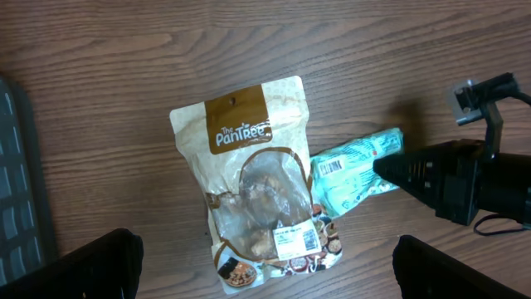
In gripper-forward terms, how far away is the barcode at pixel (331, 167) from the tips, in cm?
Close to 20.7cm.
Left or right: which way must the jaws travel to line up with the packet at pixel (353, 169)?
Right, judging by the image.
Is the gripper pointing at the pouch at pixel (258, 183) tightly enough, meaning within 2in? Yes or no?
no
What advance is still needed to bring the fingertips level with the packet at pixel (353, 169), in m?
The packet at pixel (353, 169) is 0.206m ahead.
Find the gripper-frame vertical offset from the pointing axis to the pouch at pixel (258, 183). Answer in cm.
You'd move 9.3cm down.
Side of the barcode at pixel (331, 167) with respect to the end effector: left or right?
Right, judging by the image.
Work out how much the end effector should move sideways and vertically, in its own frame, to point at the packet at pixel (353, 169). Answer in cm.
Go 10.2cm right and 9.0cm down.
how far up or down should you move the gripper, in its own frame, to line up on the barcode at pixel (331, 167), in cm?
The gripper should go 8.6cm down.
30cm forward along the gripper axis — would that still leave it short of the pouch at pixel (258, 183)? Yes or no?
no
